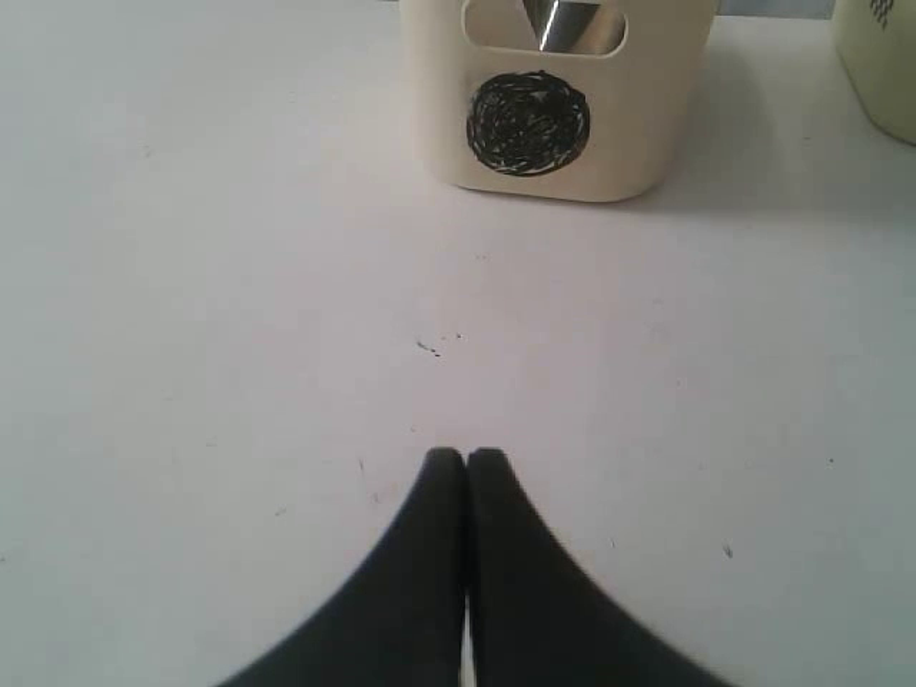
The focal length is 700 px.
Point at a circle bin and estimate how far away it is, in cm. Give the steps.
Pixel: (551, 99)
Opposite edges: (415, 100), (687, 100)
Apparent size = 687 - 415 = 272 px
True size ~ 14.8 cm
Distance from the camera = focal length * true size / apparent size = 700 * 14.8 / 272 = 38.1 cm
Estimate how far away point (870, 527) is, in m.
0.266
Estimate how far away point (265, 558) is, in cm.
25.2
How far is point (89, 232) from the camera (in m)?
0.399
